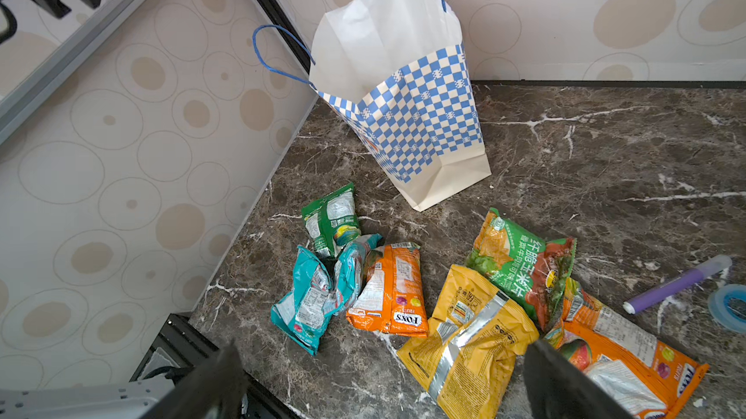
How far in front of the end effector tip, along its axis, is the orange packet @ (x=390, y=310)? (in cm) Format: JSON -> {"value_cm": 27.2}
